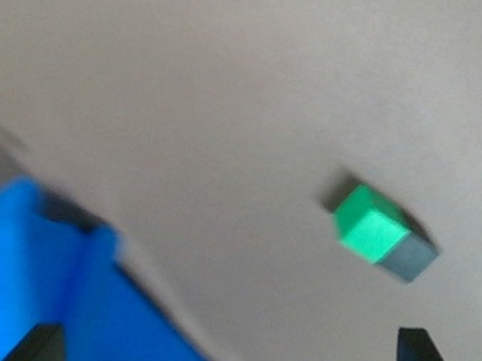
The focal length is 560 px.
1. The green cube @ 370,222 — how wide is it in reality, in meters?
0.046 meters.
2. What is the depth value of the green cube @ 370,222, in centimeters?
36.8 centimeters.
